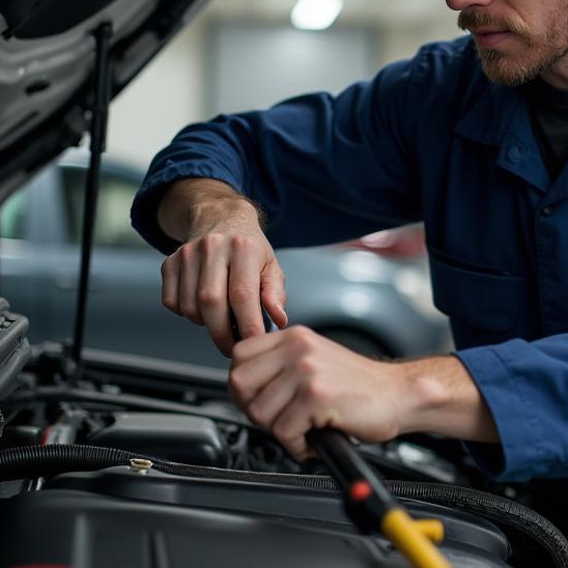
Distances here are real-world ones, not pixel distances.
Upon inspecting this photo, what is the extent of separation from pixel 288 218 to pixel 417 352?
9.29 ft

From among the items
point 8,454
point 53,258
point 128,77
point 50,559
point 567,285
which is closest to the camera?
point 50,559

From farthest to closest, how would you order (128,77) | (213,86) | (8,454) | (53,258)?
(213,86) → (53,258) → (128,77) → (8,454)

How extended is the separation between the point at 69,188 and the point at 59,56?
286 cm

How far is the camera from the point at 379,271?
4.75 meters

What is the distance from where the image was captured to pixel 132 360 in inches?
77.0

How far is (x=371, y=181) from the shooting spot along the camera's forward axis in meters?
1.63

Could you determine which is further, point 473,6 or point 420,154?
point 420,154

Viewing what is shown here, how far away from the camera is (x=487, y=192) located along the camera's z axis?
146 cm

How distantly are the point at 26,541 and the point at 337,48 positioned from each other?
1291 cm

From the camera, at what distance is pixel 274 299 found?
108 centimetres

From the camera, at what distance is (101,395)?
165 centimetres

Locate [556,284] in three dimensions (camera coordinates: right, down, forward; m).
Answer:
(0.36, 0.00, 1.34)

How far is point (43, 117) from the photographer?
1.73 metres

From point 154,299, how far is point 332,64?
9.27 metres

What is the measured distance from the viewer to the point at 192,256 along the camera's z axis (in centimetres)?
113

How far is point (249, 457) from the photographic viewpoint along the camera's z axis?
1.57m

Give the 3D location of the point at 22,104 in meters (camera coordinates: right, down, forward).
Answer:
(-0.40, -0.28, 1.61)

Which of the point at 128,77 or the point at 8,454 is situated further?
the point at 128,77

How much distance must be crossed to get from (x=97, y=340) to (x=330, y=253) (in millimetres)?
1140

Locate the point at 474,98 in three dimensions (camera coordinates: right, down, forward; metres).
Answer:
(0.28, -0.27, 1.50)

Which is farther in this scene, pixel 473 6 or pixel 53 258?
pixel 53 258

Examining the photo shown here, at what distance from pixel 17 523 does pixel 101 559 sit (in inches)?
4.0
